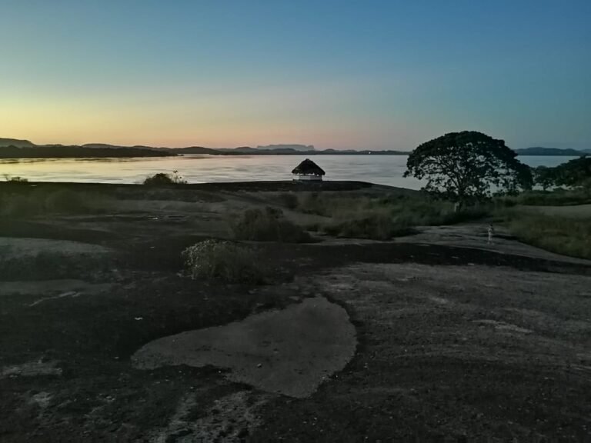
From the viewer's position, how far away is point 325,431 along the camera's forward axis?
5.00m

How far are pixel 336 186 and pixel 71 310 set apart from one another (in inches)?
1512

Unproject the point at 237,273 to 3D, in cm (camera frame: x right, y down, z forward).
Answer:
(-114, 102, 1169)

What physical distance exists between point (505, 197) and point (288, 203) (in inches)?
617

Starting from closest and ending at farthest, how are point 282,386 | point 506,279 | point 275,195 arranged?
point 282,386 → point 506,279 → point 275,195

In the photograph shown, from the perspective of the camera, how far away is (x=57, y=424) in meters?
5.07

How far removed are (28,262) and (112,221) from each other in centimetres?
1017

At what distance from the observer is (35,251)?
1363cm

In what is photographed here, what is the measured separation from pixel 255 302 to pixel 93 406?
485 centimetres

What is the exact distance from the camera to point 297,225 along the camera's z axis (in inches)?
850

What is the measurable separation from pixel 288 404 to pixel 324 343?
2.38 m

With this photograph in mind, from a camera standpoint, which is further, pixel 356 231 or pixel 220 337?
pixel 356 231

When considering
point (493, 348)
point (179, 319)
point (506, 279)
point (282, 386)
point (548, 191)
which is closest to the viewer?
point (282, 386)

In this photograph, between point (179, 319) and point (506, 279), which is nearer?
point (179, 319)

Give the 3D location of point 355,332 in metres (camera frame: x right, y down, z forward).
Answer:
(0.85, 1.56, 8.34)

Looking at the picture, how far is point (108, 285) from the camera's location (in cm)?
1109

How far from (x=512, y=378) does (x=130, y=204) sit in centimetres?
2777

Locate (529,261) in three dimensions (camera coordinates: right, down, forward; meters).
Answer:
(6.01, 1.04, 15.30)

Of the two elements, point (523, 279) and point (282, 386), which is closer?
point (282, 386)

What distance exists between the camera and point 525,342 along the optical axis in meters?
7.75

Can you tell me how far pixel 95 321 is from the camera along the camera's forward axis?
8648mm

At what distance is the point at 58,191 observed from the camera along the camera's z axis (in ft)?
94.7

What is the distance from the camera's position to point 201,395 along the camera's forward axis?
5887 mm
